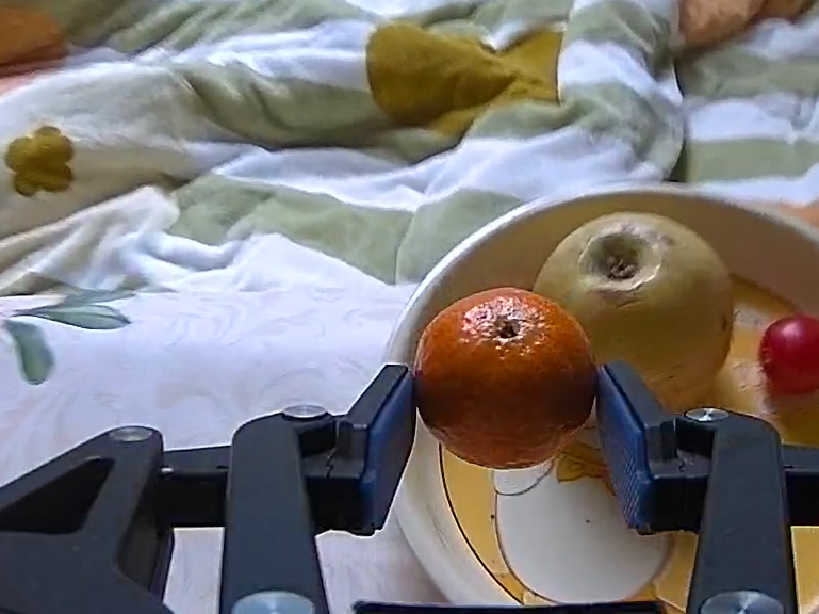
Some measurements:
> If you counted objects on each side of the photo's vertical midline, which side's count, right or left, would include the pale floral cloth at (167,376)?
left
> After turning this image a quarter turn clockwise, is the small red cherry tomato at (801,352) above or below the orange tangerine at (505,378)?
below
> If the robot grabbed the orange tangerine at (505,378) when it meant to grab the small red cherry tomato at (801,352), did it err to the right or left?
left
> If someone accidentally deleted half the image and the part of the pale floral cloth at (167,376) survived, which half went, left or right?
right
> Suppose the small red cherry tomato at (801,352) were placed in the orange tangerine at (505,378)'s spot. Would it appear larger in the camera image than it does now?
yes
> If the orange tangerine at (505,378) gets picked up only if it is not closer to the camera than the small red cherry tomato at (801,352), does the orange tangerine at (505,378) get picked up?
no
